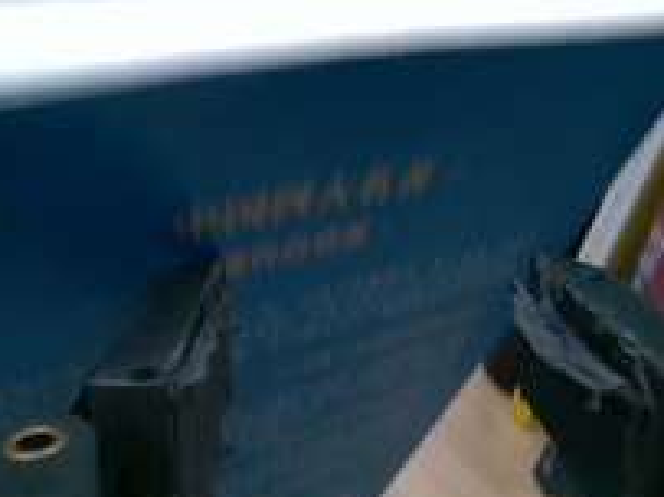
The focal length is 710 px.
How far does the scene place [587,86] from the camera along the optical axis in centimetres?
13.6

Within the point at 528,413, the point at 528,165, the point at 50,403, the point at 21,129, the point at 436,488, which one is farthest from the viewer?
the point at 528,413

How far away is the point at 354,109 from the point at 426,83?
1.3 centimetres

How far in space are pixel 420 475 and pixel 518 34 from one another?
0.809ft

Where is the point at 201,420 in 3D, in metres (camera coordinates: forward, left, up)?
(0.078, 0.014, -0.019)

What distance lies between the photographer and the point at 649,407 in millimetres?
72

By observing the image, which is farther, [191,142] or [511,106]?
[511,106]

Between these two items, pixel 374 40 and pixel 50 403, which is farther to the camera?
pixel 50 403

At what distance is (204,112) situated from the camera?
9.9cm

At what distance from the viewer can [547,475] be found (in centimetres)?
32.3

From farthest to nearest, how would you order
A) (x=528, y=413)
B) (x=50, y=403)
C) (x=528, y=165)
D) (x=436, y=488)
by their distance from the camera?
(x=528, y=413)
(x=436, y=488)
(x=528, y=165)
(x=50, y=403)

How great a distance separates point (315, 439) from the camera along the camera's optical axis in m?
0.208

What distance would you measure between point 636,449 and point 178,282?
0.192 ft

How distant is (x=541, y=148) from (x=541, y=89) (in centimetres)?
1.8

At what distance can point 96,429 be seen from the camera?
2.67 inches

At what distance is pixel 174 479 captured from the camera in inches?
2.74

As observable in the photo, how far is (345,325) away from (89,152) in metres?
0.083

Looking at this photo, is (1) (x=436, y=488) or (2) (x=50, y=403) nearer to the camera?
(2) (x=50, y=403)

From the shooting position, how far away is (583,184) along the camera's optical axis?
0.165 metres

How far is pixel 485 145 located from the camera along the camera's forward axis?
135 mm

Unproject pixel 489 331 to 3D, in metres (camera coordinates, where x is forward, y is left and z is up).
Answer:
(0.206, -0.045, -0.024)

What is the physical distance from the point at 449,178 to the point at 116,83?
0.230 ft

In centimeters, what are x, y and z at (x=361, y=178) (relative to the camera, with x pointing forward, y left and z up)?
(12.6, -0.5, 1.2)
